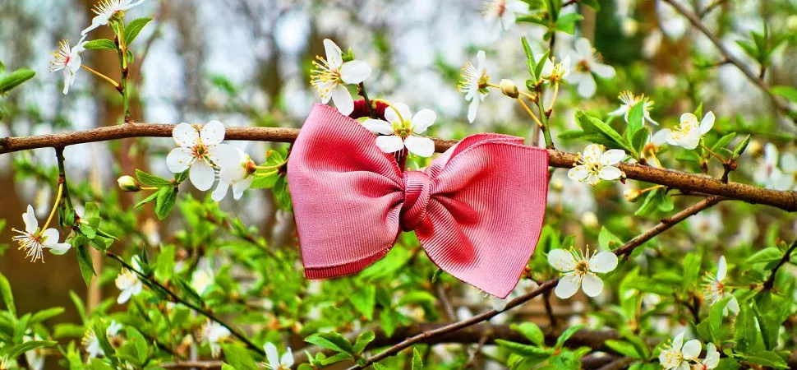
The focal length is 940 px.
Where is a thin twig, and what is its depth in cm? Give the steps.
Pixel: (189, 303)
Opposite edges: (105, 252), (264, 353)
Apparent size = √((264 - 105)² + (353 - 252)²) = 188 px
Physical size ≈ 7.1 cm
Distance from the camera = focal length · physical size / apparent size = 940 · 7.1 / 188 = 35.5 cm
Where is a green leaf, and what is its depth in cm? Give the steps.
Pixel: (331, 341)
Opposite edges: (305, 338), (353, 349)
Apparent size = √((353 - 305)² + (349 - 338)²) = 49 px
Physical size ≈ 1.6 cm
Distance from the camera = focal length · physical size / apparent size = 940 · 1.6 / 49 = 30.7 cm
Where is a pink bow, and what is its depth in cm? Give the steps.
Pixel: (430, 203)
Opposite edges: (290, 186), (541, 218)
Apparent size = √((541 - 290)² + (218 - 186)²) = 253 px
Physical size ≈ 7.7 cm
Distance from the camera = focal length · physical size / apparent size = 940 · 7.7 / 253 = 28.6 cm
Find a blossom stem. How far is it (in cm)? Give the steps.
Pixel: (54, 205)
Opposite edges: (45, 229), (62, 182)
Apparent size = √((62 - 45)² + (229 - 182)²) = 50 px
Physical size ≈ 1.5 cm
Distance from the camera = focal length · physical size / apparent size = 940 · 1.5 / 50 = 28.2 cm
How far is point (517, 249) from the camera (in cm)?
28.7
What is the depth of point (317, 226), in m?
0.274
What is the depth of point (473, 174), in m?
0.288
